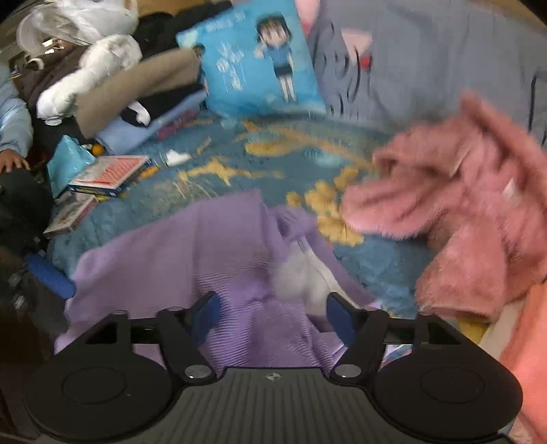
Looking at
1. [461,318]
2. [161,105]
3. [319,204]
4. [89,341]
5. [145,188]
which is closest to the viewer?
[89,341]

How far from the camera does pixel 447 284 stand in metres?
0.203

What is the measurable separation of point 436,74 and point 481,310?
20.21 inches

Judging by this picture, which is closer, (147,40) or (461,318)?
(461,318)

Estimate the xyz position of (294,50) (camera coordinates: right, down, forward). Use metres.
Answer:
(0.057, -0.496, 0.531)

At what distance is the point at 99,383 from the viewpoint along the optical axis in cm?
4.2

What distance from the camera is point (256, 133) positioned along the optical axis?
1.888ft

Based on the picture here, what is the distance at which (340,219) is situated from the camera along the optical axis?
1.031ft

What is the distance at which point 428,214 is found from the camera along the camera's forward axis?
0.265 metres

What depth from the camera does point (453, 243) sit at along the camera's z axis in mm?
216

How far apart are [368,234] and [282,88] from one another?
48.6 cm

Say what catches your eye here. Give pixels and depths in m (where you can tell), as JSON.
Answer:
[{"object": "grey pillow", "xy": [427, 58], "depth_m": 0.385}, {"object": "lilac garment", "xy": [191, 260]}, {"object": "blue cartoon cushion", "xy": [256, 58], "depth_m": 0.545}, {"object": "white plush toy", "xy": [89, 72], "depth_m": 0.492}]

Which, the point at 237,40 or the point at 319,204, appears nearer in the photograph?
the point at 319,204

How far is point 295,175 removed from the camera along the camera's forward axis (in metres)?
0.417

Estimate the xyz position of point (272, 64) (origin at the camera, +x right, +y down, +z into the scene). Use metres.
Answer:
(0.000, -0.455, 0.548)

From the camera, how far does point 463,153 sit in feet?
0.827

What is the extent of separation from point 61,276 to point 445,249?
0.369 metres

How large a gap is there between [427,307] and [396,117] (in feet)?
1.607
